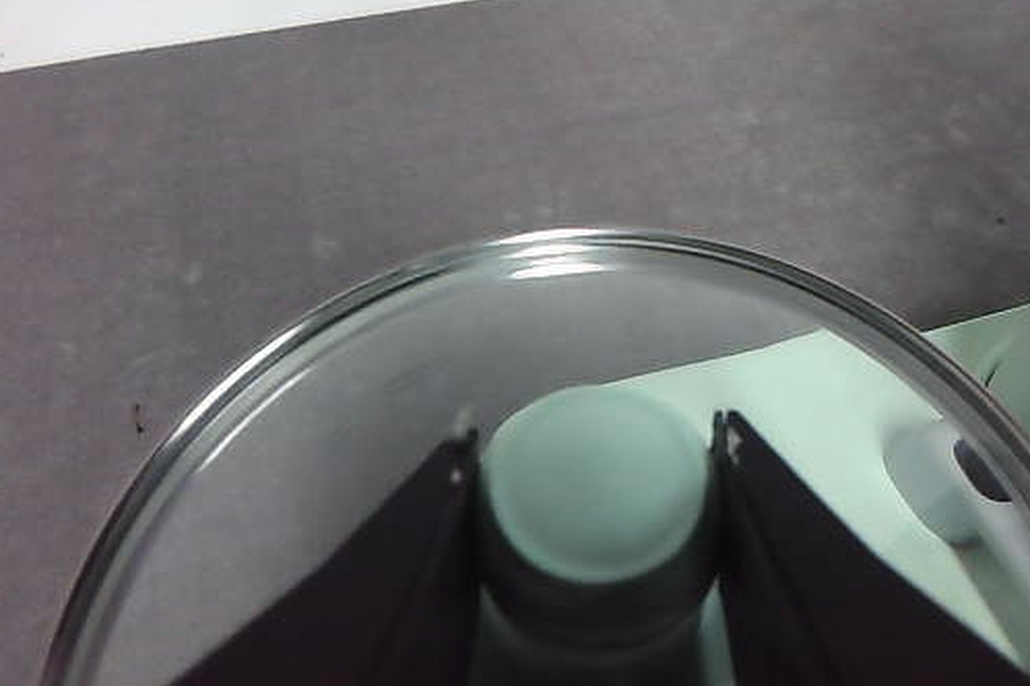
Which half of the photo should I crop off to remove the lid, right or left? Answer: Right
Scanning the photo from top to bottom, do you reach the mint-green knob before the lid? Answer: No
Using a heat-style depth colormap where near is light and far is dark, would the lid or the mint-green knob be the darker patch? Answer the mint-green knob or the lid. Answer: The lid
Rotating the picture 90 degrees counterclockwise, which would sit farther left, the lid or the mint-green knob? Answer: The lid
